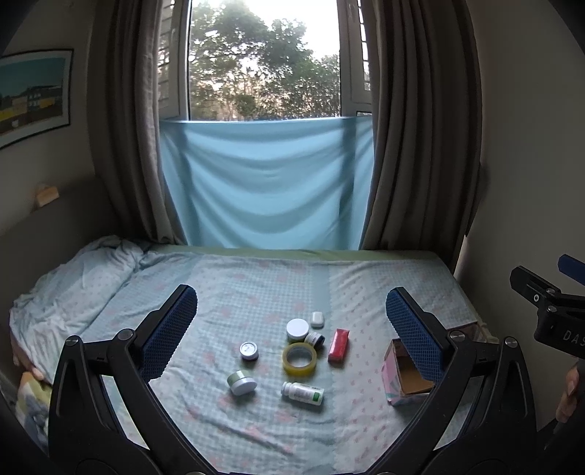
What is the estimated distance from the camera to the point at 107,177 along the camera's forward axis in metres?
0.975

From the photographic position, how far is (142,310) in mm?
705

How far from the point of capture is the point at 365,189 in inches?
45.37

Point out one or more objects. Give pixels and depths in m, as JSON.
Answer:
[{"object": "yellow tape roll", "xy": [299, 359], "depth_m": 0.579}, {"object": "green-white jar", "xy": [242, 382], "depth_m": 0.451}, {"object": "white case", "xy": [318, 319], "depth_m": 0.701}, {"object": "blue sheet", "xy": [266, 182], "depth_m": 1.201}, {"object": "small dark jar", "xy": [315, 339], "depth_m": 0.594}, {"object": "white-lidded jar", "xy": [296, 329], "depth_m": 0.631}]

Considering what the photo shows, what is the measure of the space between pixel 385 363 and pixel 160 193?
121.7cm

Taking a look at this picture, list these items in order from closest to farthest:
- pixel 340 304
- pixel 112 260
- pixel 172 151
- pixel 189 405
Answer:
pixel 189 405
pixel 340 304
pixel 112 260
pixel 172 151

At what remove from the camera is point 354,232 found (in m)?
1.251

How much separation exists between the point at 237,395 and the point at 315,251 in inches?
29.18

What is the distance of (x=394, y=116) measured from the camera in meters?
0.799

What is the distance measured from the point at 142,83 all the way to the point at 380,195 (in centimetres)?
126.0

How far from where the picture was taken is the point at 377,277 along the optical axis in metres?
0.882

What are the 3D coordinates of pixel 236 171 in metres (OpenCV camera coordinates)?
(-0.313, -0.292, 1.188)

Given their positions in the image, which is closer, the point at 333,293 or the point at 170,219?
the point at 333,293

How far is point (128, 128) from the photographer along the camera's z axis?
2.751 feet

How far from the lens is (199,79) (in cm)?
100.5

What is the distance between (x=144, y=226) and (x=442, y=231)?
1.637 meters

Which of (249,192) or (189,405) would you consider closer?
(189,405)

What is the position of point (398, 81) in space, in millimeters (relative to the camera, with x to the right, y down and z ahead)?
(440, -594, 725)
